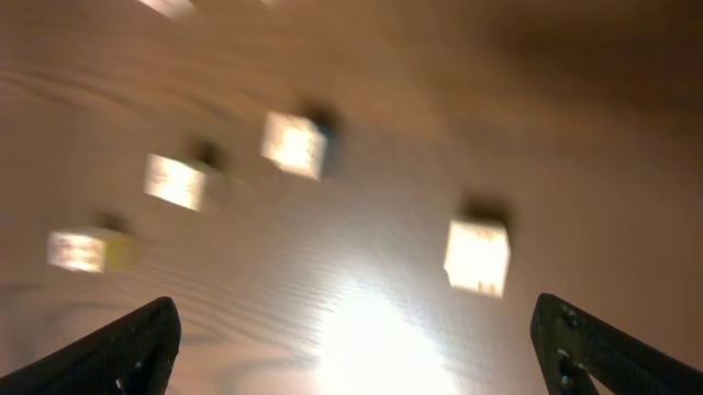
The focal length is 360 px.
From the end effector fingertips to the soccer-ball block at column 477, row 258 it is 12.9 centimetres.
